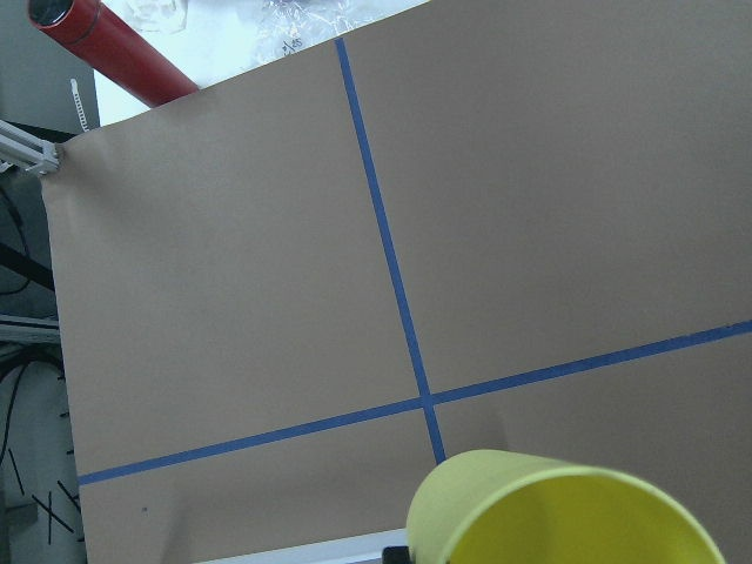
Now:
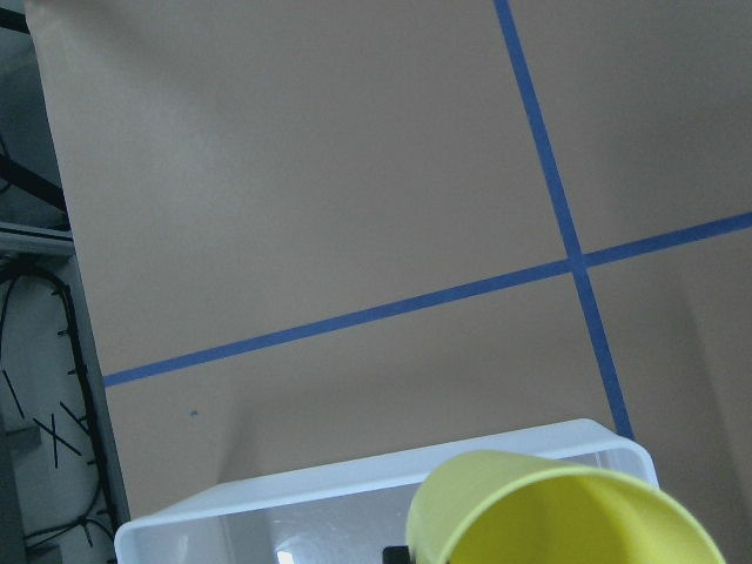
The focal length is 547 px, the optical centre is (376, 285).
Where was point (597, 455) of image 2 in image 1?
hidden
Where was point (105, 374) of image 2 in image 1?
[79, 474]
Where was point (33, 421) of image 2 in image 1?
[32, 498]
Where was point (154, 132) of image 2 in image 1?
[130, 287]
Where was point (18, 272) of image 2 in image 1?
[29, 358]
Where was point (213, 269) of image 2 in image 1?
[166, 394]
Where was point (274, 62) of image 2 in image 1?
[219, 240]
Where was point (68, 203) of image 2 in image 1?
[63, 338]
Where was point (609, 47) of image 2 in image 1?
[451, 243]
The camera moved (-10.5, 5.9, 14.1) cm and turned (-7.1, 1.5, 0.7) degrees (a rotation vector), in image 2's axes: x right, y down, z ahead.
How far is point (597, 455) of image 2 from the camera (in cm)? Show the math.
In image 1: hidden, so can't triangulate
Depth by eye ≈ 37.3 cm
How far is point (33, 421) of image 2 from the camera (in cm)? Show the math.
In image 1: (32, 498)
Lens distortion: small
Corrected for the turn = (32, 498) rotated by (7.1, -1.5, -0.7) degrees = (28, 430)
Disparity in y = 430 − 421 = 9 px, too small to triangulate
Depth by eye ≈ 134.6 cm
